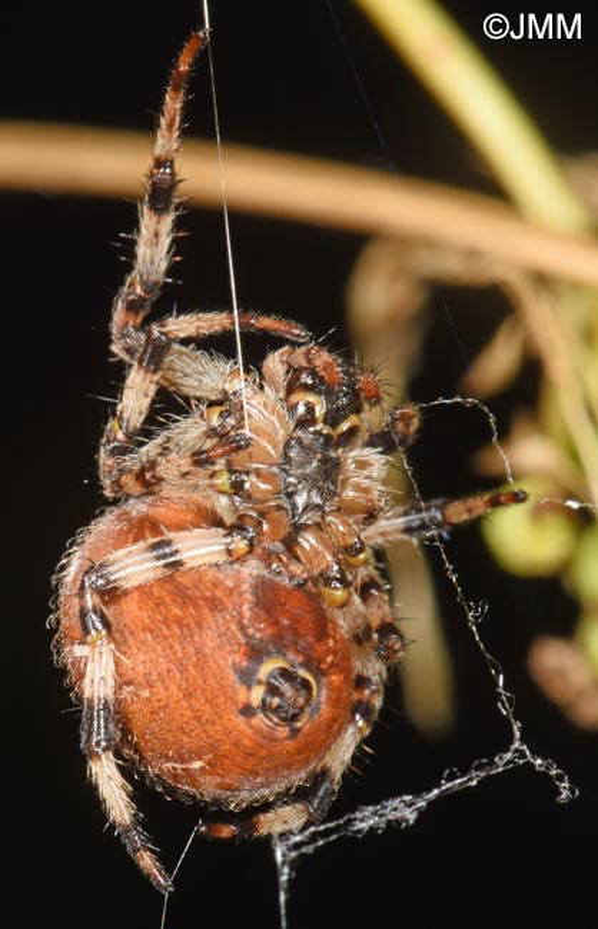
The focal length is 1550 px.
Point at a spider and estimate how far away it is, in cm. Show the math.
Location: (229, 560)
Edge pixels: (201, 32), (236, 832)
Size in pixels = sqrt((236 - 201)^2 + (832 - 32)^2) = 801 px
Physical size: about 2.9 cm
Depth = focal length * physical size / size in pixels = 1550 * 2.9 / 801 = 5.6 cm
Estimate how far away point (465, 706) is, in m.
0.074
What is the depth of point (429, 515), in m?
0.060
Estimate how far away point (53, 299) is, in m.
0.079
